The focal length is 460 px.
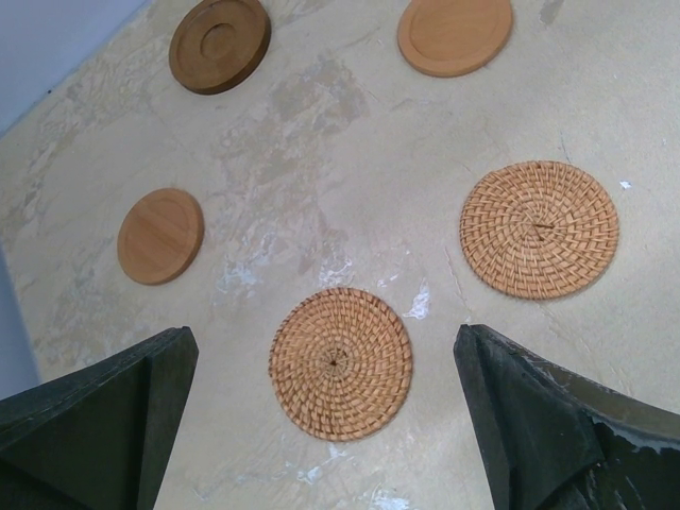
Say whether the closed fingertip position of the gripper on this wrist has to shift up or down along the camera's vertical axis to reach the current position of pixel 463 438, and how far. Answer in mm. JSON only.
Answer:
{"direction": "down", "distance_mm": 91}

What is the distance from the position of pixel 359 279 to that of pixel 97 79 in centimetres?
38.9

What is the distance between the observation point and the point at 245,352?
357mm

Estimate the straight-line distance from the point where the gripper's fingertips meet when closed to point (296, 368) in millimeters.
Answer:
198

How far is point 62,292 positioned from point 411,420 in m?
0.352

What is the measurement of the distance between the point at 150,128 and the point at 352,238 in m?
0.252

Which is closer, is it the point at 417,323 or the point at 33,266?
the point at 417,323

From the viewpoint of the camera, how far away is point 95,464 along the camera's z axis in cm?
9.1

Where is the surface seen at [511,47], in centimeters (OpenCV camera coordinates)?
(13.1, -15.9, 34.5)

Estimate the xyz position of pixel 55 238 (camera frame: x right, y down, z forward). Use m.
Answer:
(-0.286, -0.016, 0.464)

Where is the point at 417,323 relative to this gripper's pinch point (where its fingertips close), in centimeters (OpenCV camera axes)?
(5.8, 2.1, 16.9)

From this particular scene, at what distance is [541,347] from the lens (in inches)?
11.26

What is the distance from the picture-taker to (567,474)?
0.258 feet

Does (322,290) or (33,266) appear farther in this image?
(33,266)

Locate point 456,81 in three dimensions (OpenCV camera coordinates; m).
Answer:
(0.091, -0.135, 0.354)

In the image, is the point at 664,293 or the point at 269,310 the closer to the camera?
the point at 664,293

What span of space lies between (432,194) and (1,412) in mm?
297

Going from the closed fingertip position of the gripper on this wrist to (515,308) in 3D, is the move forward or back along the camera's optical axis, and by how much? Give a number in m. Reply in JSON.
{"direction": "forward", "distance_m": 0.149}

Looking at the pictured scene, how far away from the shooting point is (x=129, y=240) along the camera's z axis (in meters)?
0.423

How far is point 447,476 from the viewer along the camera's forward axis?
0.285 metres

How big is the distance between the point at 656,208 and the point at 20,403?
33.2 cm

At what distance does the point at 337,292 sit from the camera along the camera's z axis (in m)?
0.342

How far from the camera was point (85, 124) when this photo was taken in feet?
1.618

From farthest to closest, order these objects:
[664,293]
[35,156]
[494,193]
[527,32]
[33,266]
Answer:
[35,156] → [33,266] → [527,32] → [494,193] → [664,293]

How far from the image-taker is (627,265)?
0.281 m

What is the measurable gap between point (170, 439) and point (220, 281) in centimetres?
26.1

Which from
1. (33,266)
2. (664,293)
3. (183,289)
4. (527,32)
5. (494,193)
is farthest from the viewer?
(33,266)
